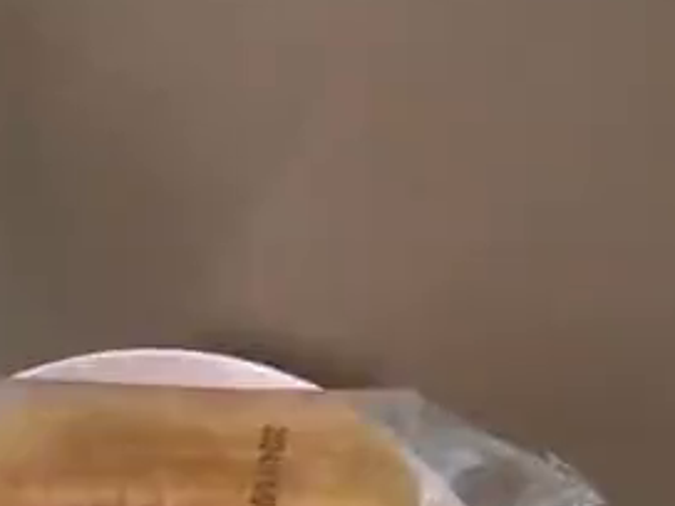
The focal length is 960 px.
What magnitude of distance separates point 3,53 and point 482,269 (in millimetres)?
144

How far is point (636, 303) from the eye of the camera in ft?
0.828

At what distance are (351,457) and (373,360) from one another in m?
0.125

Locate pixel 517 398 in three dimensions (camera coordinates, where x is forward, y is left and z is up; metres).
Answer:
(0.248, -0.045, -0.037)

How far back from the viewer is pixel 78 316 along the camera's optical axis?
0.819ft

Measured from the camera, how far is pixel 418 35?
26.4 cm

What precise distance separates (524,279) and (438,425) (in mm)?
47

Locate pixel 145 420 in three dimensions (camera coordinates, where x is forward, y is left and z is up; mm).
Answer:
(126, 26, -22)

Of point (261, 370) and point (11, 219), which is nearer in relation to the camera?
point (261, 370)

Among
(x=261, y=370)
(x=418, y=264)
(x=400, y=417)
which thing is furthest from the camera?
(x=418, y=264)

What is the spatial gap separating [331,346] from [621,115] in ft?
0.320

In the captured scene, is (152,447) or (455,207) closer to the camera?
(152,447)

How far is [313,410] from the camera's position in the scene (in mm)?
134

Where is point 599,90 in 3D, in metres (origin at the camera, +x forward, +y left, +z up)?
(0.262, -0.068, 0.043)

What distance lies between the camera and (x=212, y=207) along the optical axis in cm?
25.5

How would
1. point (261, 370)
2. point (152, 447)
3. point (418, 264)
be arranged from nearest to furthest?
point (152, 447) < point (261, 370) < point (418, 264)

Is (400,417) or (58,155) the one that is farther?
(58,155)

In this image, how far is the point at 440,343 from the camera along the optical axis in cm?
25.0

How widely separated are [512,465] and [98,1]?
16.5 cm

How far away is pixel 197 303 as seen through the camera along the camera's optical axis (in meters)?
0.251

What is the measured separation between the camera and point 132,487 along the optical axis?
0.367ft

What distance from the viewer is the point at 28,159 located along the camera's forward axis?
0.843ft

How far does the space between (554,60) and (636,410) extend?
0.307 ft
